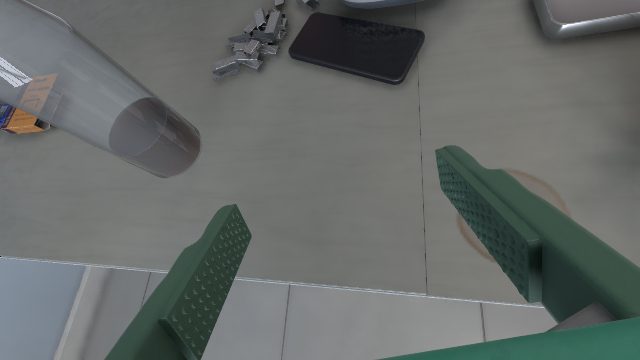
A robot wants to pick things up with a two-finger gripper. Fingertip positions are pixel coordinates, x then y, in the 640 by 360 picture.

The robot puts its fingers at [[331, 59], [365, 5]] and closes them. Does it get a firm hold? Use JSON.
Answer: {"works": false, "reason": "finger_hits_object"}

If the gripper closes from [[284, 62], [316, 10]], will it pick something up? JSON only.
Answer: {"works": false, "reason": "slips"}

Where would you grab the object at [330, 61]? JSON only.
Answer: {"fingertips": [[334, 77], [369, 19]]}

